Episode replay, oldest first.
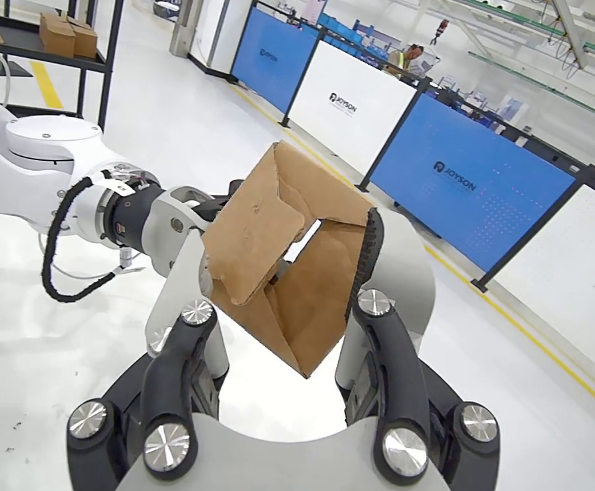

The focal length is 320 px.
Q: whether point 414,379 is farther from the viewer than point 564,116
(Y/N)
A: N
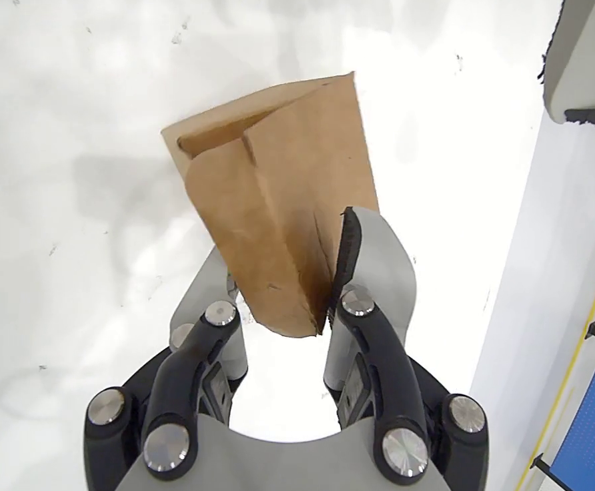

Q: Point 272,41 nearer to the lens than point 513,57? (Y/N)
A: Y
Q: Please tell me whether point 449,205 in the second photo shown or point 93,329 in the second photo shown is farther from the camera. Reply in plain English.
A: The farther one is point 449,205 in the second photo shown.
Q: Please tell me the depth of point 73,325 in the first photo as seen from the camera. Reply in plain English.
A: Approximately 14.7 inches.
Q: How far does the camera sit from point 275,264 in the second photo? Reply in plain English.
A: Approximately 4.0 inches.
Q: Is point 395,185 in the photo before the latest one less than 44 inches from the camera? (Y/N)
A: N
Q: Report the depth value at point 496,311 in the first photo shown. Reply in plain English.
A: I'd say 87.7 inches.
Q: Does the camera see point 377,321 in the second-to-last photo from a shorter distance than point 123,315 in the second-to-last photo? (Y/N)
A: Y
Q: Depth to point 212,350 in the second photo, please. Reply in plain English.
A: 3.3 inches from the camera.
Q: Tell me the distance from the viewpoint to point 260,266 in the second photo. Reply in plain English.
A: Depth: 4.0 inches.
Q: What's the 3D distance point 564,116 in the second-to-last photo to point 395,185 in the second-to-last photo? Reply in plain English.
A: 124.5 inches or so.
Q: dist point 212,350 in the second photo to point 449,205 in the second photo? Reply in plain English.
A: I'd say 11.1 inches.
